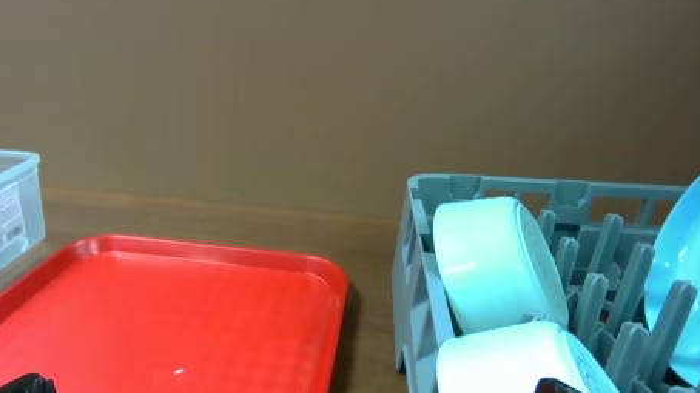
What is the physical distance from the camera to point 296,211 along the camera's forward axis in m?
0.647

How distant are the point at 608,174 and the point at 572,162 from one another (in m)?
0.041

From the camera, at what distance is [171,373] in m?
0.355

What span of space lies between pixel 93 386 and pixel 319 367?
16.7cm

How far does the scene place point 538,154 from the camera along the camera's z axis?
1.960ft

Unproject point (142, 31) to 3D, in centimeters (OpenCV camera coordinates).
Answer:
(-25.0, -19.9, 58.3)

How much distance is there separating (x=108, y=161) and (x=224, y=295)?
322 mm

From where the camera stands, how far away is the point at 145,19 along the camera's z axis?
0.578 m

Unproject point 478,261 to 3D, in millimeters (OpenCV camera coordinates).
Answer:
(77, 40, 313)

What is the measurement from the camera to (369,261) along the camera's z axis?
53.8 cm

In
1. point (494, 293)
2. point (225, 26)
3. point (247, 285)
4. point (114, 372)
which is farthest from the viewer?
point (225, 26)

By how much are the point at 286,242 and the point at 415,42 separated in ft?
0.861

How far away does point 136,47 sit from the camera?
0.591 metres

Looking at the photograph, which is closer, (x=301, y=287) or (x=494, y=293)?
(x=494, y=293)

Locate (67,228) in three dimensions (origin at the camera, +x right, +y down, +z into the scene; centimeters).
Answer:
(-33.8, 3.8, 55.9)

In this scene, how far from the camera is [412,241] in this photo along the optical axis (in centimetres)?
39.7

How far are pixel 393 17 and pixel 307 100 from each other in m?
0.132

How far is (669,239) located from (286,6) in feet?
1.405

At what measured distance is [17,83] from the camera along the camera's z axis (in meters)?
0.622

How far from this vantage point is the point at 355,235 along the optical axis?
0.596 meters

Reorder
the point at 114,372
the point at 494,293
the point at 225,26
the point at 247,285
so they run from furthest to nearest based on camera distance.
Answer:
the point at 225,26 → the point at 247,285 → the point at 114,372 → the point at 494,293

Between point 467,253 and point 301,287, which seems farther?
point 301,287

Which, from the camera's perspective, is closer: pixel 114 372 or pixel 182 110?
pixel 114 372
